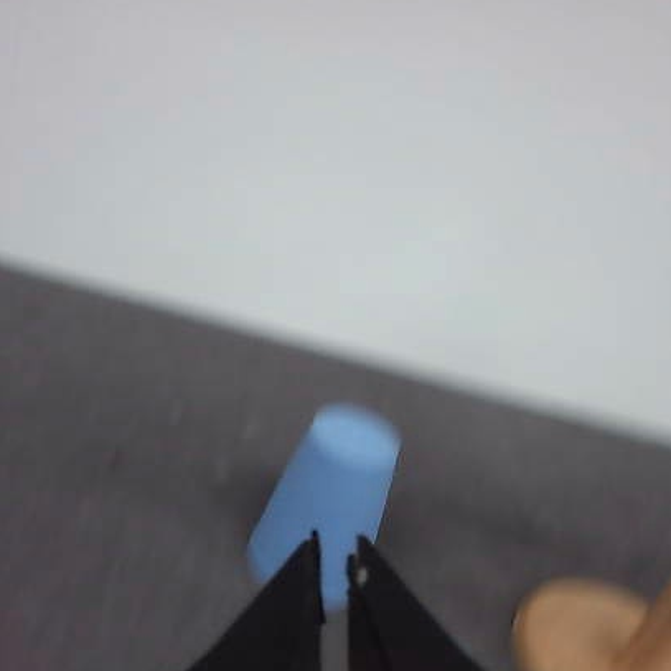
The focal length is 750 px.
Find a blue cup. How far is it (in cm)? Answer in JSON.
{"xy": [333, 485], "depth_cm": 44.8}
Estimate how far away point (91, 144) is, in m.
0.709
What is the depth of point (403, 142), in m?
0.709
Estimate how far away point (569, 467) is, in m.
0.742
